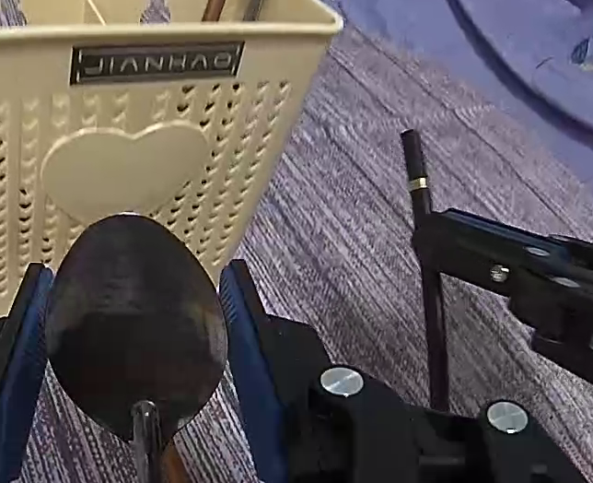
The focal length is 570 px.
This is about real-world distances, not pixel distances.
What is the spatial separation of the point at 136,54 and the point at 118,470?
15.8 centimetres

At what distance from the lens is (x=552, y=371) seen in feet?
1.044

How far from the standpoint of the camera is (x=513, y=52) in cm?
72.0

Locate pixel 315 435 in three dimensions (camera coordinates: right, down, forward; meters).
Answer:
(0.004, 0.029, 0.081)

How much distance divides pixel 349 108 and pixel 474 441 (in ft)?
1.304

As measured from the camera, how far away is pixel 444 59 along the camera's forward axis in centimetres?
73.8

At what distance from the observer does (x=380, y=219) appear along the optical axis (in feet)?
1.202

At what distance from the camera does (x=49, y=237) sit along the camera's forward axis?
18.3 cm

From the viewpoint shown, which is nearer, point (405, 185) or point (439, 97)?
point (405, 185)

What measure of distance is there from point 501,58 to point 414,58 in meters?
0.222

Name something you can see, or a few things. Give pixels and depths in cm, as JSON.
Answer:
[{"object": "cream slotted utensil holder", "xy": [114, 118], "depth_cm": 15.7}, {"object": "black chopstick", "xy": [423, 229], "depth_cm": 19.4}, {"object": "steel spoon", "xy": [137, 330], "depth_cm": 10.0}]

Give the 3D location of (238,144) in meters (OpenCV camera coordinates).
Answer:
(-0.020, -0.033, 0.193)

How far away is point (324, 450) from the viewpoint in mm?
79

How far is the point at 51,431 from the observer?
0.204 metres

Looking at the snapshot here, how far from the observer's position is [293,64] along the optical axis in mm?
177

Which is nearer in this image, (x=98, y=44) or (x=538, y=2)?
(x=98, y=44)

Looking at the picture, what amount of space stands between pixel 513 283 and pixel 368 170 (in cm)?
25.4
